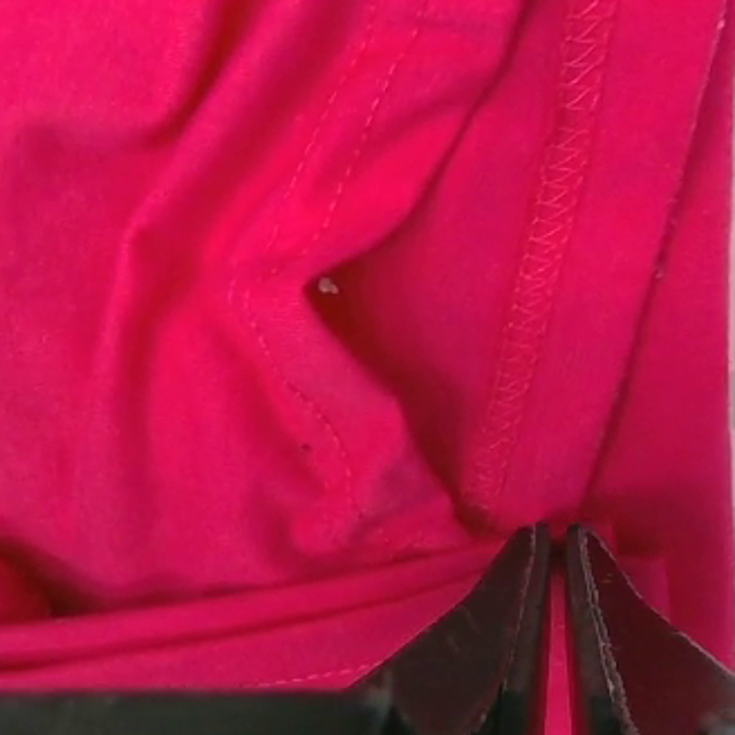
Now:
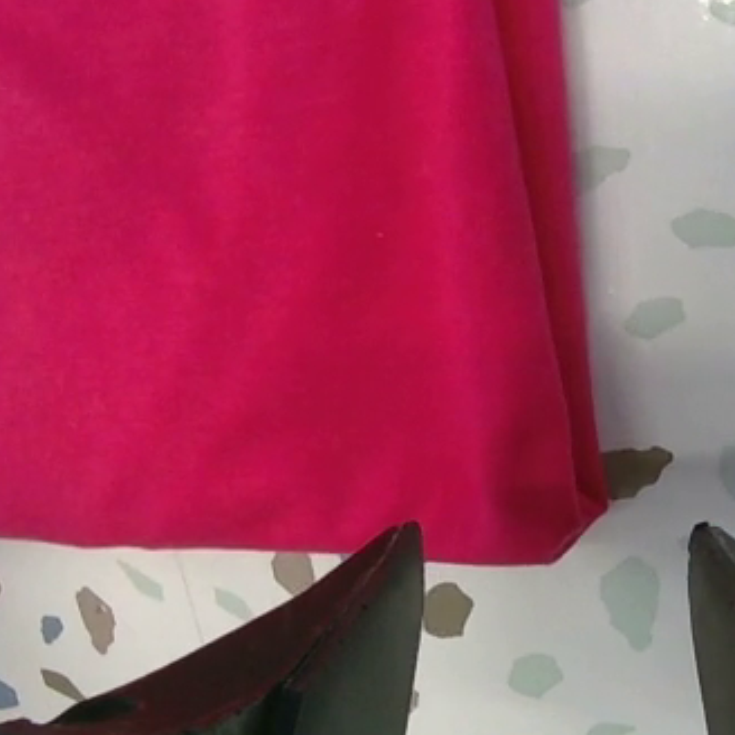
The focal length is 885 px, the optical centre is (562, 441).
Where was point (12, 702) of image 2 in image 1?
out of view
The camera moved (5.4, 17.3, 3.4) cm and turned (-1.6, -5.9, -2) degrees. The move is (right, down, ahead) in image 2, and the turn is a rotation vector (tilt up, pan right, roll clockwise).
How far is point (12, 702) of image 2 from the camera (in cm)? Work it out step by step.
Same point in image 1: out of view, so can't triangulate
Depth by eye: about 26.5 cm
